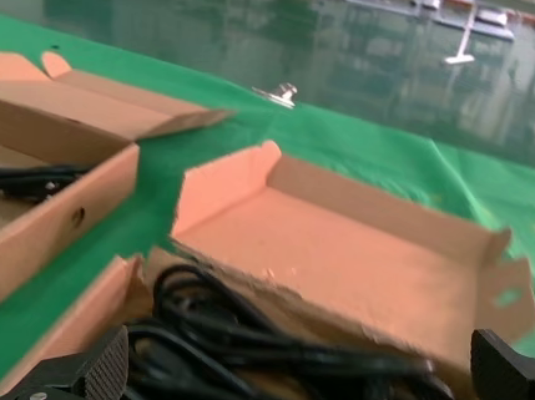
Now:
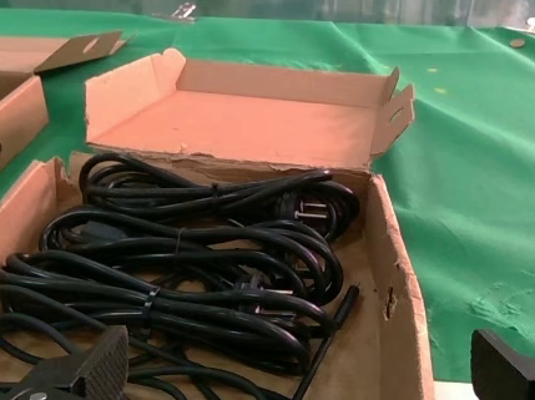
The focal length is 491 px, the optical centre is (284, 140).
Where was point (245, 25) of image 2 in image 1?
[343, 124]
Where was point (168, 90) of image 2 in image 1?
[258, 186]
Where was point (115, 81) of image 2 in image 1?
[213, 174]
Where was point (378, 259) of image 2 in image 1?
out of view
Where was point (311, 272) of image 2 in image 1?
out of view
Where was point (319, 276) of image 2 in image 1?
out of view
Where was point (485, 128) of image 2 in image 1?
out of view
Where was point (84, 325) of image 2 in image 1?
out of view
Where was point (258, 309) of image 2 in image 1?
out of view
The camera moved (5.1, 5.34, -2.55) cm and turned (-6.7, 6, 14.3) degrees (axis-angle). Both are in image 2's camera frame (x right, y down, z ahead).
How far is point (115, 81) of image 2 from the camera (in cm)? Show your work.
In image 1: (213, 174)
Lens distortion: small
With the camera's turn undone = (213, 174) rotated by (6.7, -6, -14.3) degrees = (164, 140)
Shift in y = 140 - 81 = 59 px
Pixels from centre = 140 - 140 = 0 px
Depth = (focal length * move down - pixels from centre * move ahead) / shift = (491 * 5.34 - 0 * (-2.55)) / 59 = (2621.94 - 0) / 59 = 2621.94 / 59 = 44.4 cm
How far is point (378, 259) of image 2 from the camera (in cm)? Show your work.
In image 1: out of view, so can't triangulate
Depth by eye ~ 28.9 cm
